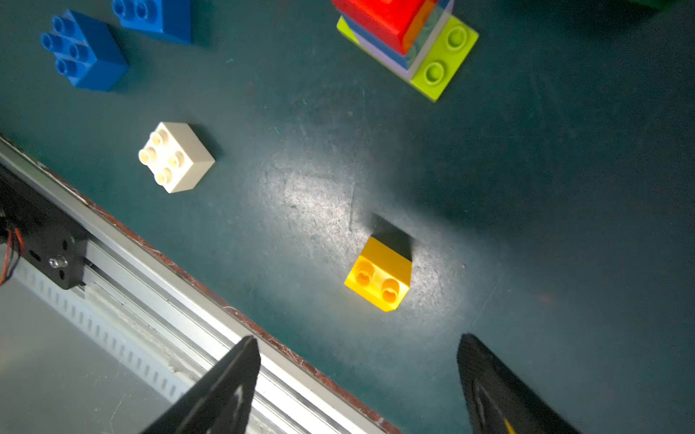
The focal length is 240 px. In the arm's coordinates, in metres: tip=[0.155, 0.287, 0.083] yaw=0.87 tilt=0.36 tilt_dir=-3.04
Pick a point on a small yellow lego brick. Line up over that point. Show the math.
Small yellow lego brick: pixel (380, 273)
Spot straight below the gripper: (373, 294)
Offset right in the image ≈ 0.003 m
Offset up in the image ≈ 0.012 m
Image right, in the arm's axes = (cos(yaw), sin(yaw)) = (cos(0.87), sin(0.87)) = (0.645, 0.764)
Image up, in the arm's axes = (-sin(yaw), cos(yaw)) = (-0.764, 0.645)
Move = offset right × image right + offset up × image up = 0.003 × (0.645, 0.764) + 0.012 × (-0.764, 0.645) = (-0.007, 0.010) m
Goal = tip + move = (0.155, 0.287) + (-0.007, 0.010) = (0.148, 0.297) m
Length of the move = √((-0.007)² + 0.010²) = 0.012 m
Lined up before the move (within 0.02 m)? 0.012 < 0.02, so yes
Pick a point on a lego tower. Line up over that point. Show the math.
Lego tower: pixel (411, 33)
Spot straight below the gripper: (373, 294)
Offset right in the image ≈ 0.016 m
Offset up in the image ≈ 0.109 m
Image right, in the arm's axes = (cos(yaw), sin(yaw)) = (cos(0.87), sin(0.87)) = (0.645, 0.764)
Image up, in the arm's axes = (-sin(yaw), cos(yaw)) = (-0.764, 0.645)
Move = offset right × image right + offset up × image up = 0.016 × (0.645, 0.764) + 0.109 × (-0.764, 0.645) = (-0.073, 0.083) m
Goal = tip + move = (0.155, 0.287) + (-0.073, 0.083) = (0.082, 0.370) m
Length of the move = √((-0.073)² + 0.083²) = 0.111 m
Lined up before the move (within 0.02 m)? 0.111 ≥ 0.02, so no
